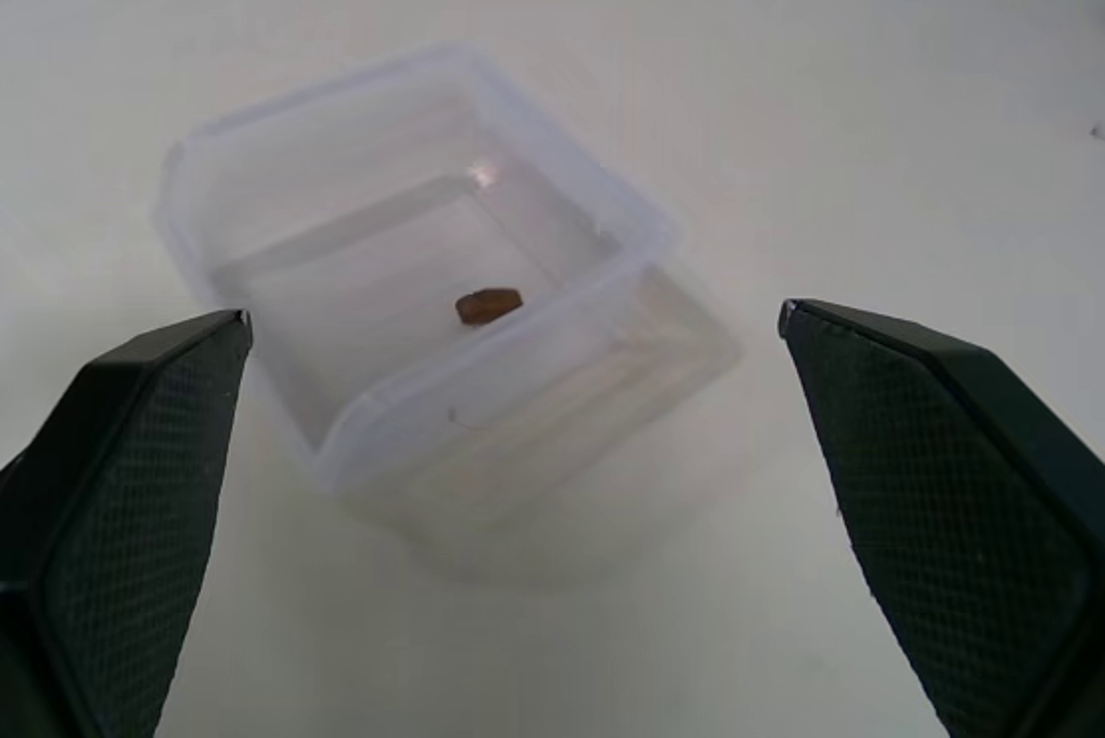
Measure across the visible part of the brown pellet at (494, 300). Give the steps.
Physical size ≈ 1.8 cm
Endpoints: (460, 317), (515, 290)
Size in pixels = √((515 - 460)² + (317 - 290)²) = 61 px
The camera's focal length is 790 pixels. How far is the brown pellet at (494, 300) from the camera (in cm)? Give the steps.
Depth = focal length × physical size / size in pixels = 790 × 1.8 / 61 = 23.3 cm
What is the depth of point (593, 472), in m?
0.202
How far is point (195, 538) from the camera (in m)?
0.081
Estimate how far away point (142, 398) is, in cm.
7.1
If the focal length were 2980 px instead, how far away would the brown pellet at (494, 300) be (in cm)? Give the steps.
Depth = focal length × physical size / size in pixels = 2980 × 1.8 / 61 = 87.9 cm
